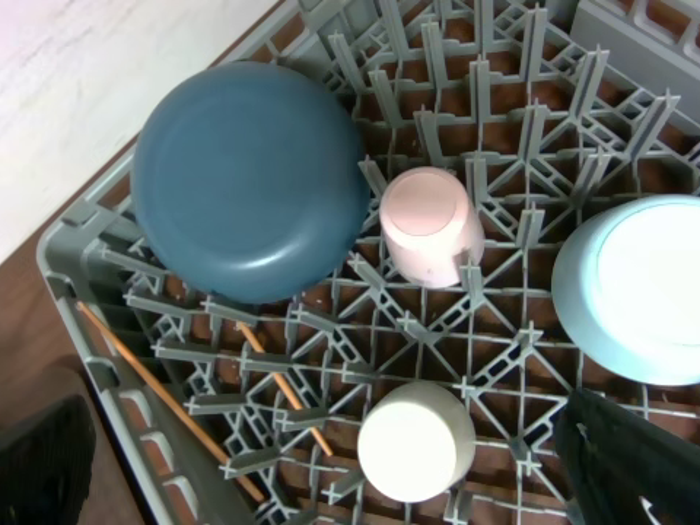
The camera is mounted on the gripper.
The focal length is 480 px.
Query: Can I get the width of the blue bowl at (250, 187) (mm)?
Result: 184
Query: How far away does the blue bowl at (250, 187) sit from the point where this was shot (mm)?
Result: 351
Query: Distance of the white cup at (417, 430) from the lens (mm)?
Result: 273
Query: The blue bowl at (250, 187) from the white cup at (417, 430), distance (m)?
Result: 0.203
